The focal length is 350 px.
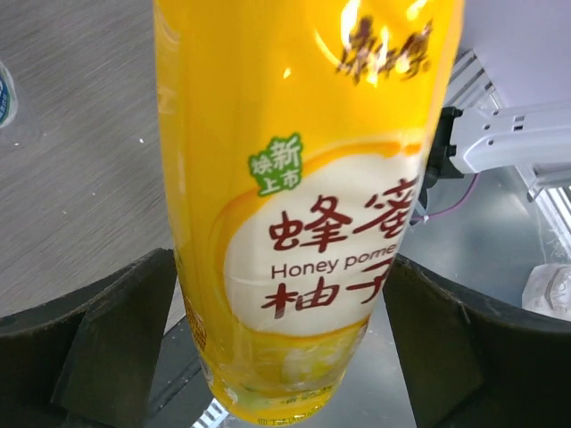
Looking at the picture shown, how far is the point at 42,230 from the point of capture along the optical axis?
1.194ft

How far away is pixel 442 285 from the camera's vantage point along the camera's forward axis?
0.10 m

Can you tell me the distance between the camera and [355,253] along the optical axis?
2.77 inches

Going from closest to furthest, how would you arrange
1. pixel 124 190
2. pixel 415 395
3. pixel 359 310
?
pixel 359 310
pixel 415 395
pixel 124 190

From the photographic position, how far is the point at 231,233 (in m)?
0.06

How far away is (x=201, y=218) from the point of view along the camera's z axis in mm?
60

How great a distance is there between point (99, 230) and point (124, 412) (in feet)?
1.07

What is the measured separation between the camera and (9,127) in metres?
0.30

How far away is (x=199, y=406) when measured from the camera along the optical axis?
0.41 meters

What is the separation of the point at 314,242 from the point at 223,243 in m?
0.02

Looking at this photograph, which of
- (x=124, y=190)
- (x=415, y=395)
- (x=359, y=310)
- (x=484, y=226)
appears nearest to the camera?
(x=359, y=310)

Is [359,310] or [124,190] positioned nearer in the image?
[359,310]

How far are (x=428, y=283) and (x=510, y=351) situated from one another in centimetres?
4.0

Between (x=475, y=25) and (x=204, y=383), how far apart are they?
28.22 inches

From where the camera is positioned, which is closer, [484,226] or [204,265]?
[204,265]

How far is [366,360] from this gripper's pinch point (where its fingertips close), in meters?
0.43

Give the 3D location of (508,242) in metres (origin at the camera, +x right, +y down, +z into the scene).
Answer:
(0.413, 0.050, 0.647)

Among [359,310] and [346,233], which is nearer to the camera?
[346,233]

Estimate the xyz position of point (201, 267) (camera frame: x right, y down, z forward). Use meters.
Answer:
(-0.017, 0.010, 0.069)

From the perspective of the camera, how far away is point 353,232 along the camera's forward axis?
6.6 centimetres

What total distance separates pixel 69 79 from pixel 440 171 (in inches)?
17.03

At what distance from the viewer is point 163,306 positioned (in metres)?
0.14

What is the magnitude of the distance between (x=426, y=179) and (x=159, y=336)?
0.37 metres

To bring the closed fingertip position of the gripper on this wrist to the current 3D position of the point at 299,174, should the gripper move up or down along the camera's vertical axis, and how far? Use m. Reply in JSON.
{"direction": "up", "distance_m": 0.025}

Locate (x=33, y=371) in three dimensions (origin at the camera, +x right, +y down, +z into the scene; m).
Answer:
(-0.048, 0.029, 0.065)

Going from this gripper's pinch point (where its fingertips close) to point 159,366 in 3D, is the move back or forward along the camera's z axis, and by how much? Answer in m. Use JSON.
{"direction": "forward", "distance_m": 0.252}

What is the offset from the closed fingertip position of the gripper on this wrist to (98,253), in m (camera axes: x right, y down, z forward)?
(-0.204, 0.023, 0.234)
